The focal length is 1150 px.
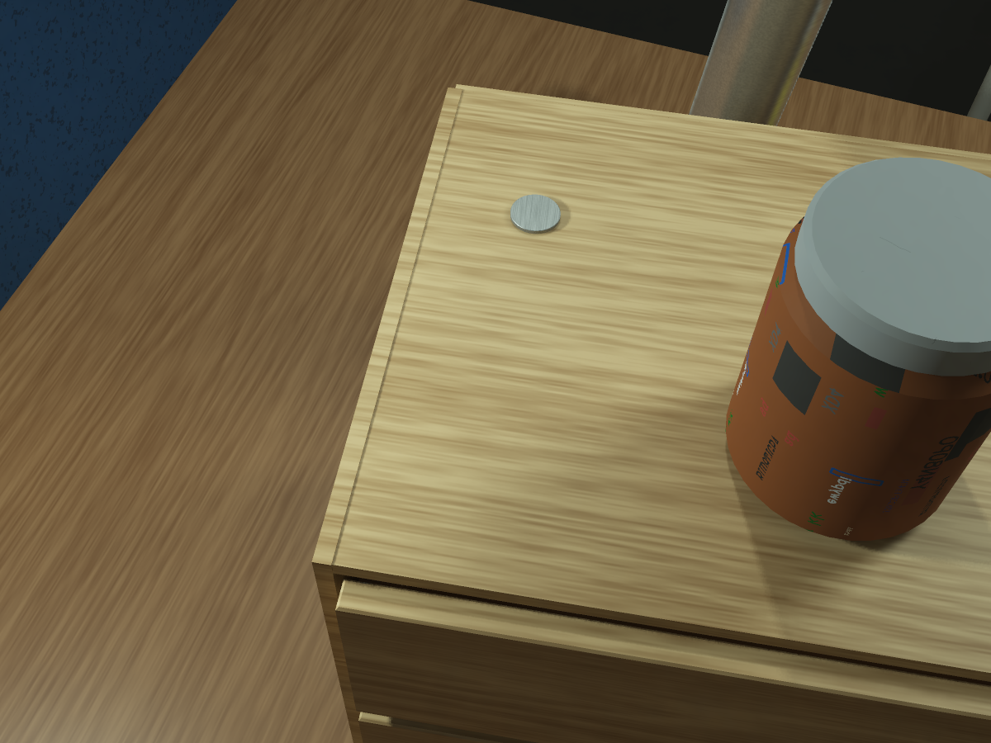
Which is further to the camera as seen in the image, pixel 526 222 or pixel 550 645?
pixel 526 222

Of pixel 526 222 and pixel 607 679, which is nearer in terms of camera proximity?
pixel 607 679

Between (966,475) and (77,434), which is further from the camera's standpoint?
(77,434)

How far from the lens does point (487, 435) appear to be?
42.7 cm

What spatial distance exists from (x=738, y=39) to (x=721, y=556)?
0.325 meters

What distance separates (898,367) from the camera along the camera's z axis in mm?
328

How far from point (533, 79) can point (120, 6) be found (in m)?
0.364

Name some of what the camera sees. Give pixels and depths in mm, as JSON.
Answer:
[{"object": "coin", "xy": [535, 214], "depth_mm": 490}]

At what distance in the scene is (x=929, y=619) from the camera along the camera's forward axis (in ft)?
1.274

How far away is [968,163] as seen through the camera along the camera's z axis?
518 mm

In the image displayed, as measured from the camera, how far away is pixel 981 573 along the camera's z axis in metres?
0.399

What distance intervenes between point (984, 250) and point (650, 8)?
205.7 cm

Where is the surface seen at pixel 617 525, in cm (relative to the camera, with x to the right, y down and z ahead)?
(4.3, 5.4, 40.6)

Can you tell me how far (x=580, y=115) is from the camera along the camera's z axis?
20.86 inches

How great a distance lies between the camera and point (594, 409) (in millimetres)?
435

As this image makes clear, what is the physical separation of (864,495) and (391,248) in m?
0.615

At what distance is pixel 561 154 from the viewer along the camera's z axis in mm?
515

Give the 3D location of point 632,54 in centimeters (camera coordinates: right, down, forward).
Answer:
(12.9, -30.0, 108.7)
